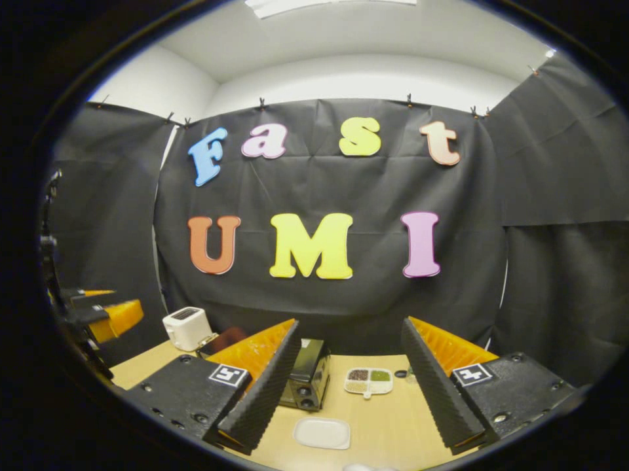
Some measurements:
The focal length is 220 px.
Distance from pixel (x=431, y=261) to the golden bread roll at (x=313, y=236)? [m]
Not in view

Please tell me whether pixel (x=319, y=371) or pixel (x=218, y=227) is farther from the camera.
Pixel (x=218, y=227)

